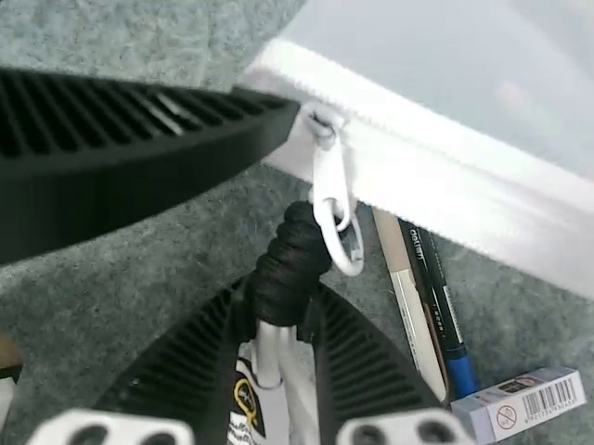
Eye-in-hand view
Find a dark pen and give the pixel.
(435, 298)
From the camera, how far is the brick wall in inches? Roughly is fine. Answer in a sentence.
There isn't a brick wall in this view.
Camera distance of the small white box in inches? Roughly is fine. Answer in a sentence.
Its depth is about 7 in.
